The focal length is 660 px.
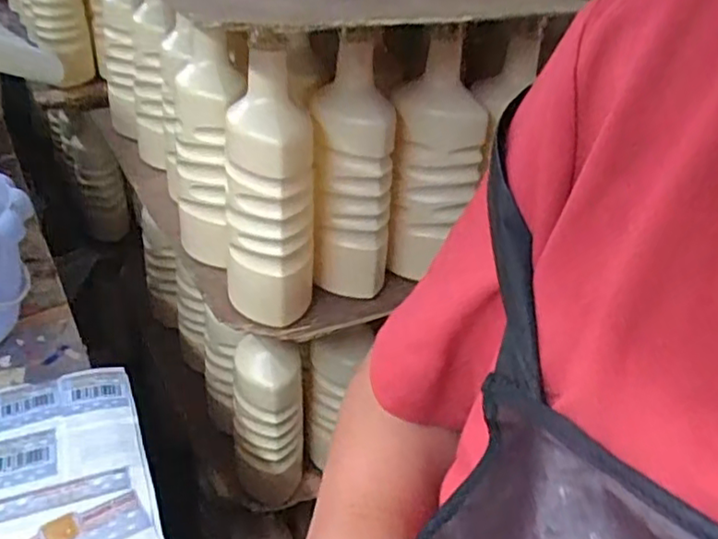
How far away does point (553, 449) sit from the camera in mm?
217

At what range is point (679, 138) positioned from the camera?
20.7 cm

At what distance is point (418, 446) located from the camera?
0.32 metres

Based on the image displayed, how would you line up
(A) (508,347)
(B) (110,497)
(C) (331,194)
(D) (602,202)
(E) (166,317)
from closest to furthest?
1. (D) (602,202)
2. (A) (508,347)
3. (B) (110,497)
4. (C) (331,194)
5. (E) (166,317)

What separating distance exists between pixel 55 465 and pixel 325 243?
275 millimetres

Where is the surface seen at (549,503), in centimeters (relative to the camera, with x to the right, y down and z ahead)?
(6.1, 7.5, 21.4)

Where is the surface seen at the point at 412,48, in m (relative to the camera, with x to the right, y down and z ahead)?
(0.047, -0.196, 0.587)

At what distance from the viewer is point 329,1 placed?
19.05 inches

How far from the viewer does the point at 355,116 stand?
1.702 feet

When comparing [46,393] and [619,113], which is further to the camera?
[46,393]

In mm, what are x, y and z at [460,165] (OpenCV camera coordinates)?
(89, -91, 582)

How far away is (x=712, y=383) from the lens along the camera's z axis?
0.19 metres

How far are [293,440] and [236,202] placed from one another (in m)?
0.29

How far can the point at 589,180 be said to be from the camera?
0.22m

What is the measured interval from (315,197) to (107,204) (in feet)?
2.49

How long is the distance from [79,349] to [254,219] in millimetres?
181

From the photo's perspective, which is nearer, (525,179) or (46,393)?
(525,179)

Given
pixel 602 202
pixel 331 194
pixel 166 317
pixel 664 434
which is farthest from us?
pixel 166 317

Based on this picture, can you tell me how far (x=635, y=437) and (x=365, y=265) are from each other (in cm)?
40.5

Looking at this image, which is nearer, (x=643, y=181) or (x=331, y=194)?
(x=643, y=181)

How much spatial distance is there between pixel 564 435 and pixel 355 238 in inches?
14.96

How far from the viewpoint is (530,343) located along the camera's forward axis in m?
0.24

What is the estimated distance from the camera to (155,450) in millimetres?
896
